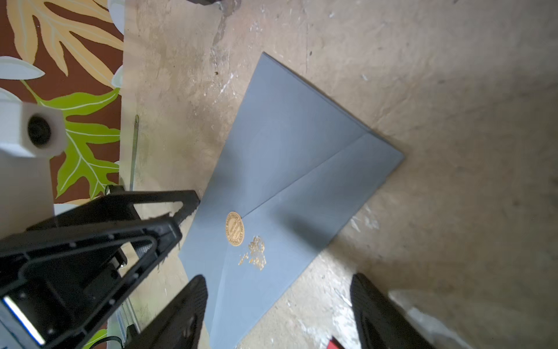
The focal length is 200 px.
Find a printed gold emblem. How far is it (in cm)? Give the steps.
Location: (235, 226)
Opposite edges: (235, 212), (235, 246)
Apparent span = 246 − 212 = 34 px
True span ≈ 2.6 cm
Distance from the camera = focal length × true span ÷ apparent span = 200 × 2.6 ÷ 34 = 15.3 cm
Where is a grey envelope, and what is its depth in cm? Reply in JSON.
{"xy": [305, 164], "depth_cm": 11.3}
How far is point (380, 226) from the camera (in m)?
0.090
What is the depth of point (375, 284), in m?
0.092
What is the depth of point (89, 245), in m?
0.103
